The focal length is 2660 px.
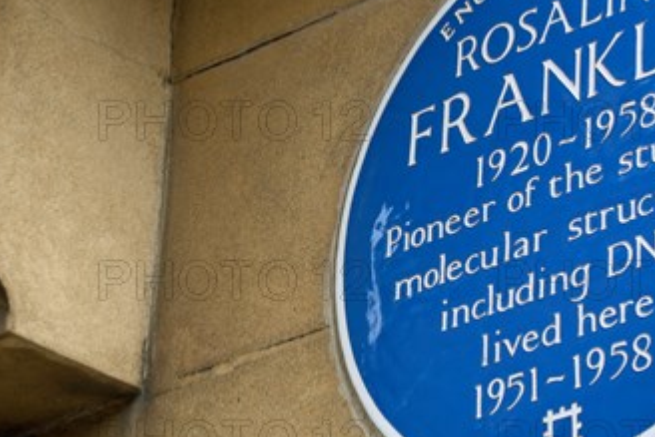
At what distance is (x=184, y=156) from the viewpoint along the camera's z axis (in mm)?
4484

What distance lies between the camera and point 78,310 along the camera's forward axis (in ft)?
13.9

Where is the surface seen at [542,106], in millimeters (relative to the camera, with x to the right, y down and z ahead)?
(315, -164, 3907)

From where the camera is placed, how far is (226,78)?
448 centimetres

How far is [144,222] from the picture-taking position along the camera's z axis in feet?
14.5

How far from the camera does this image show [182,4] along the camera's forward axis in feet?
15.1

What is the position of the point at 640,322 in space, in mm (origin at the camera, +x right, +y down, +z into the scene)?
(421, 140, 3594)

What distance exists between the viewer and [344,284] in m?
4.03

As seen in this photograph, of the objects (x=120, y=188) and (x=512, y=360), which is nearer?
(x=512, y=360)

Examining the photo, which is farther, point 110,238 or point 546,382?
point 110,238

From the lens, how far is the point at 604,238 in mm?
3701

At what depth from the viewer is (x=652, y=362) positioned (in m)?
3.55

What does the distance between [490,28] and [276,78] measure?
0.48 meters

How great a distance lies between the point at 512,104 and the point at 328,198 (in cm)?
38

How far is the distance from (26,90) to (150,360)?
48cm

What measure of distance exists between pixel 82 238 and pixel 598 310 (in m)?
1.00

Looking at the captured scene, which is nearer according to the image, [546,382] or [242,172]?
[546,382]

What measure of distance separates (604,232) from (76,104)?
1.06 m

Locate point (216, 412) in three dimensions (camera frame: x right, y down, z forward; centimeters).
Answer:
(-17, 30, 413)

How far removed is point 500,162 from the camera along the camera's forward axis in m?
3.91

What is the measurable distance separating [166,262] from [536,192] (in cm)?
81
